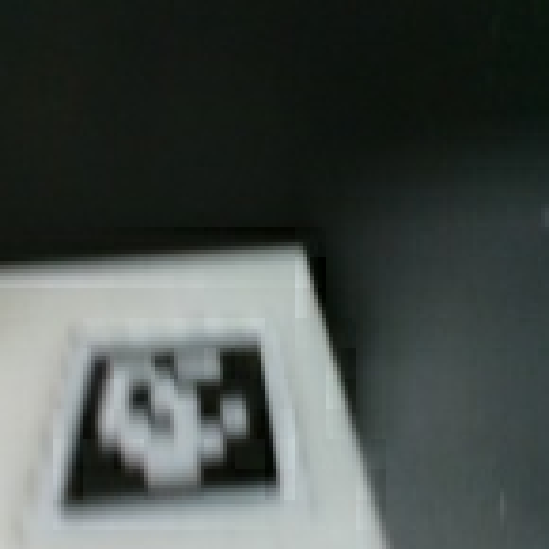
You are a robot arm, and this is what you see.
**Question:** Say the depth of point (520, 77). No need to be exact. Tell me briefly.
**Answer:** Along the camera's viewing axis, point (520, 77) is 9 centimetres out.

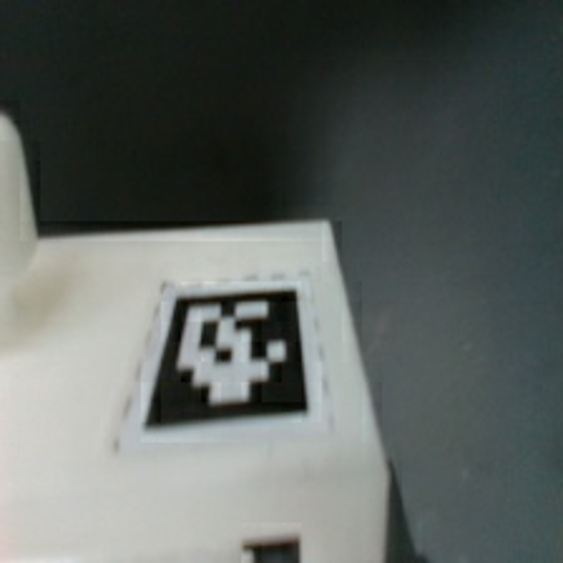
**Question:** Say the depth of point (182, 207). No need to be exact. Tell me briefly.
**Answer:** Along the camera's viewing axis, point (182, 207) is 11 centimetres out.

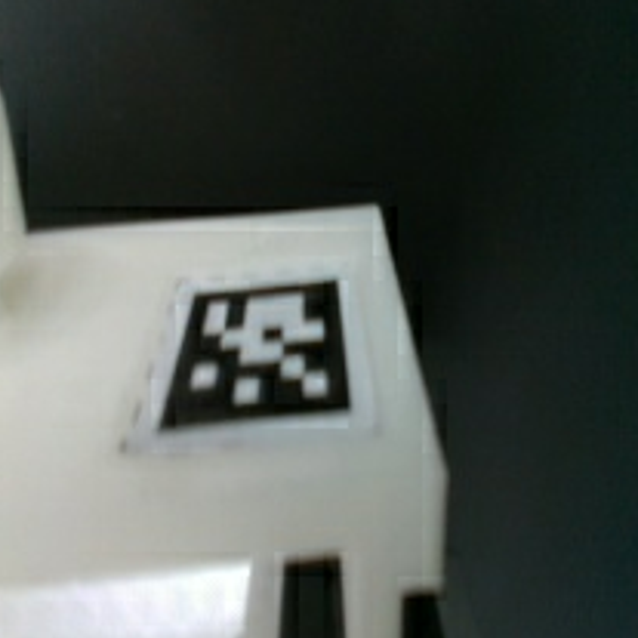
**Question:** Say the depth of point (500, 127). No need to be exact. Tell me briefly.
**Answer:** Along the camera's viewing axis, point (500, 127) is 9 centimetres out.

